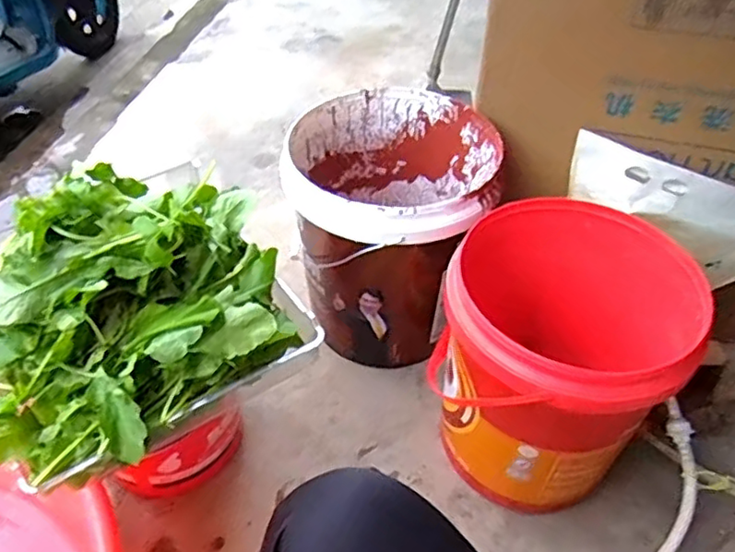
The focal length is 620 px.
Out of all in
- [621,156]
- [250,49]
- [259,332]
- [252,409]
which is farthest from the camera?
[250,49]

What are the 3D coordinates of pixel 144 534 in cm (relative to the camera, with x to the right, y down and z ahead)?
(-32.6, 37.7, 89.0)

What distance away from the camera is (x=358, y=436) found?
1041mm

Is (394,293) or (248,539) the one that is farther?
(394,293)

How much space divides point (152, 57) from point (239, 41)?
335mm

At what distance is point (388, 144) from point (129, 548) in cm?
77.7

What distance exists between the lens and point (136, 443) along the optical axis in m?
0.616

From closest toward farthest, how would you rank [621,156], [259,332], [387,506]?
[387,506], [259,332], [621,156]

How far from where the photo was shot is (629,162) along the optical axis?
0.857 m

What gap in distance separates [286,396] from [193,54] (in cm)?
139.3

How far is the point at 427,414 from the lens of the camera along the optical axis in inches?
42.55

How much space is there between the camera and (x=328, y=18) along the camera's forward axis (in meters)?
2.155

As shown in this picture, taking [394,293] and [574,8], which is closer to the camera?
[574,8]

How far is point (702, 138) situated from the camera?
0.919 metres

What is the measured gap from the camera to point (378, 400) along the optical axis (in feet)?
3.593

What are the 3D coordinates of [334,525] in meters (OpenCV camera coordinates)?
(-0.026, 0.191, 0.471)

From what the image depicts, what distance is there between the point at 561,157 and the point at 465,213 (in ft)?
1.058

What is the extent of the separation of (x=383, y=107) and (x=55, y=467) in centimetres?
75.5

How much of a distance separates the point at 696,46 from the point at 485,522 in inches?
29.03

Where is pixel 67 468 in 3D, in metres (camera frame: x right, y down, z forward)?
(-0.301, 0.193, 0.610)

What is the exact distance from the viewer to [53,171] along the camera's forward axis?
1848 millimetres

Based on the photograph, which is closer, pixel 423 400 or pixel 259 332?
pixel 259 332

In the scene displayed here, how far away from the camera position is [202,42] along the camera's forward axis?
205.4 cm
